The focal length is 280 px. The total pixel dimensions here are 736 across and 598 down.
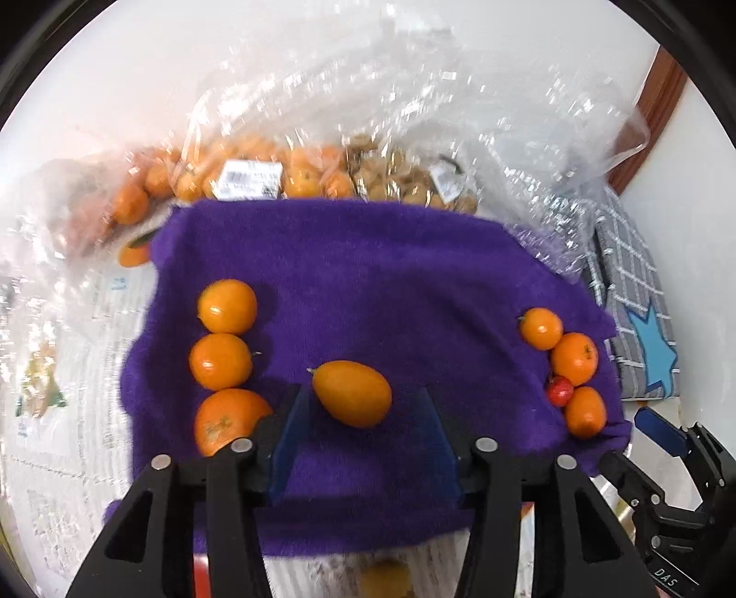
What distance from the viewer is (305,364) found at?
16.2 centimetres

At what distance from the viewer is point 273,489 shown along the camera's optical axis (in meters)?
0.06

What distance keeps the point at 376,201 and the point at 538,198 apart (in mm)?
154

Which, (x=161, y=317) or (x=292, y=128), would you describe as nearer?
(x=161, y=317)

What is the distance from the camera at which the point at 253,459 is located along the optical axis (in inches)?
2.80

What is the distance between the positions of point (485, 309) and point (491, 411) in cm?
7.9

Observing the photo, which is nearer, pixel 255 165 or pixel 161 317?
pixel 161 317

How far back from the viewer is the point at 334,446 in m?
0.14

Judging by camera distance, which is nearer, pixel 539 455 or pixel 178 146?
pixel 539 455

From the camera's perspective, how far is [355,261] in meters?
0.20

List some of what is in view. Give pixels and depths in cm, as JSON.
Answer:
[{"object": "purple towel", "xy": [391, 276], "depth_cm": 20.3}]

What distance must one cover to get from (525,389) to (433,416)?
4.89 inches

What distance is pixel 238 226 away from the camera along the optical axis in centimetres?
17.3

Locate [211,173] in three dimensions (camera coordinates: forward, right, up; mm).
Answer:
(198, -133, 128)

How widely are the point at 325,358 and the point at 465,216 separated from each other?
155mm

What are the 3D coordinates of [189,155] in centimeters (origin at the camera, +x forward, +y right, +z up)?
(18.9, -15.7, 14.8)

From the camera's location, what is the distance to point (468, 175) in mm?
203

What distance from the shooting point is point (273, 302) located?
17.6cm
